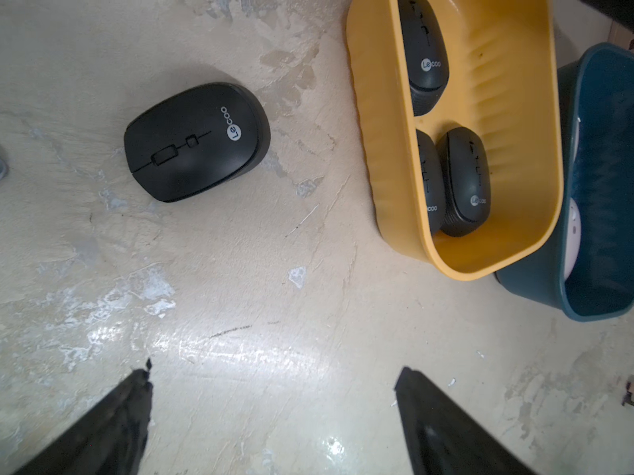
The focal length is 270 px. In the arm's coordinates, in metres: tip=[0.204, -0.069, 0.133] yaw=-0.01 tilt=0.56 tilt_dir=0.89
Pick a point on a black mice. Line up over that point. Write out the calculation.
Black mice: pixel (198, 140)
Where the gripper would land: (225, 297)
Error right in the picture ≈ -0.020 m
Error up in the picture ≈ 0.102 m
Picture right, in the arm's axes = (cos(yaw), sin(yaw)) = (cos(-0.01), sin(-0.01)) = (1.000, -0.010)
Picture up, in the arm's axes = (-sin(yaw), cos(yaw)) = (0.010, 1.000)
Move = error right * picture right + error up * picture up = -0.020 * (1.000, -0.010) + 0.102 * (0.010, 1.000) = (-0.019, 0.102) m
Target = tip + move = (0.204, -0.069) + (-0.019, 0.102) = (0.185, 0.033) m
Length of the move = sqrt((-0.019)^2 + 0.102^2) = 0.104 m
Lined up before the move (within 0.02 m)? 0.104 >= 0.02, so no
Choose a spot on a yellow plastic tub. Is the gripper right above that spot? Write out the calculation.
Yellow plastic tub: pixel (498, 98)
Where the gripper would land: (225, 297)
Error right in the picture ≈ 0.250 m
Error up in the picture ≈ 0.162 m
Picture right, in the arm's axes = (cos(yaw), sin(yaw)) = (cos(-0.01), sin(-0.01)) = (1.000, -0.010)
Picture up, in the arm's axes = (-sin(yaw), cos(yaw)) = (0.010, 1.000)
Move = error right * picture right + error up * picture up = 0.250 * (1.000, -0.010) + 0.162 * (0.010, 1.000) = (0.252, 0.160) m
Target = tip + move = (0.204, -0.069) + (0.252, 0.160) = (0.456, 0.091) m
Length of the move = sqrt(0.252^2 + 0.160^2) = 0.299 m
Lined up (within 0.02 m)? 0.299 >= 0.02, so no
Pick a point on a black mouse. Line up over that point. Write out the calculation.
Black mouse: pixel (461, 148)
Where the gripper would land: (225, 297)
Error right in the picture ≈ 0.213 m
Error up in the picture ≈ 0.117 m
Picture right, in the arm's axes = (cos(yaw), sin(yaw)) = (cos(-0.01), sin(-0.01)) = (1.000, -0.010)
Picture up, in the arm's axes = (-sin(yaw), cos(yaw)) = (0.010, 1.000)
Move = error right * picture right + error up * picture up = 0.213 * (1.000, -0.010) + 0.117 * (0.010, 1.000) = (0.214, 0.115) m
Target = tip + move = (0.204, -0.069) + (0.214, 0.115) = (0.418, 0.046) m
Length of the move = sqrt(0.214^2 + 0.115^2) = 0.243 m
Lined up before the move (within 0.02 m)? 0.243 >= 0.02, so no
